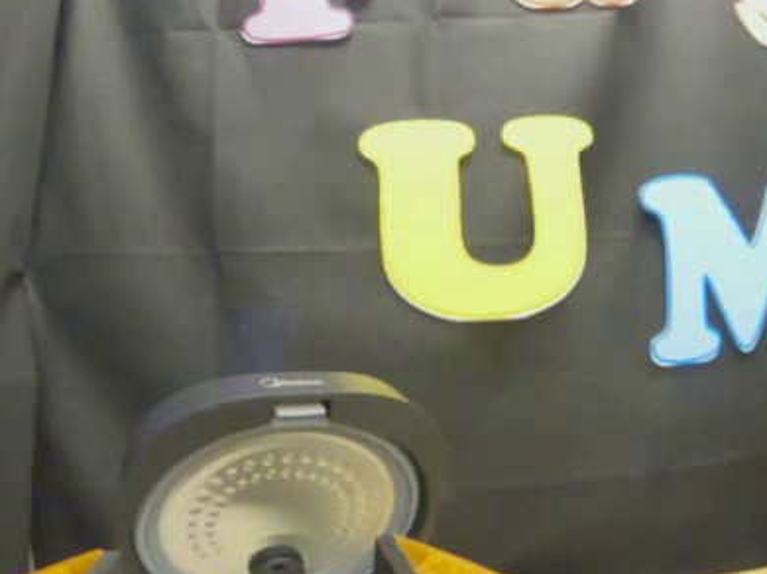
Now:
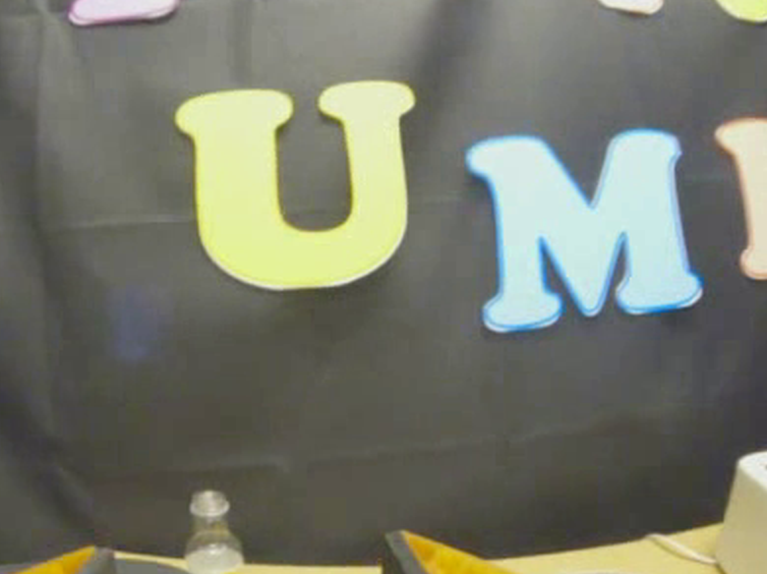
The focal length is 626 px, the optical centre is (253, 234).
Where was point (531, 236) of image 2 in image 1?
[698, 273]
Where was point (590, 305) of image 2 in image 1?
[747, 342]
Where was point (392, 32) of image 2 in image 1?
[566, 65]
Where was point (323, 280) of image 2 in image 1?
[505, 313]
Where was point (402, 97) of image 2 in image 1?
[581, 132]
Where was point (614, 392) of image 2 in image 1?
[763, 424]
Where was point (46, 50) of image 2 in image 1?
[218, 67]
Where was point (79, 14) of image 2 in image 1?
[252, 33]
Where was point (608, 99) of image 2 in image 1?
[765, 137]
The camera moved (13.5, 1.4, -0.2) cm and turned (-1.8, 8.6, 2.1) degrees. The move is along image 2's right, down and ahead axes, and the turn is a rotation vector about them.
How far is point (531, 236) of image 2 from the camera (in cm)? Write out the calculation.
Match in image 1: (698, 273)
Lens distortion: too large to triangulate
Depth ~ 86.3 cm
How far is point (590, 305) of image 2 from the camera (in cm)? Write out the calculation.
Match in image 1: (747, 342)
Lens distortion: too large to triangulate
Depth ~ 83.0 cm
